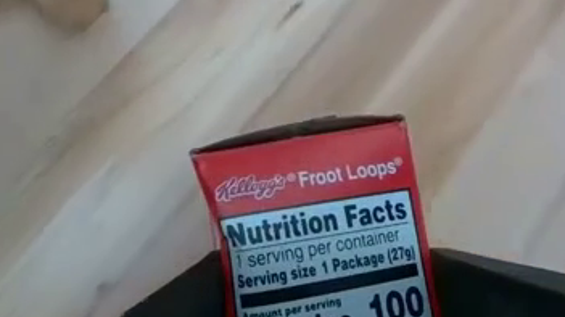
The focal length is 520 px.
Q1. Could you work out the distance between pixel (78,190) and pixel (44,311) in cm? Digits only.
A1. 4.6

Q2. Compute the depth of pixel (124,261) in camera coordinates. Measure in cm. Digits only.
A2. 19.6

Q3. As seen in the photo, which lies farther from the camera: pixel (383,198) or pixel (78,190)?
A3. pixel (78,190)

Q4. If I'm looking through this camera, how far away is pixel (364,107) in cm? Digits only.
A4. 22.3

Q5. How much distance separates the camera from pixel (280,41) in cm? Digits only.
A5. 22.2

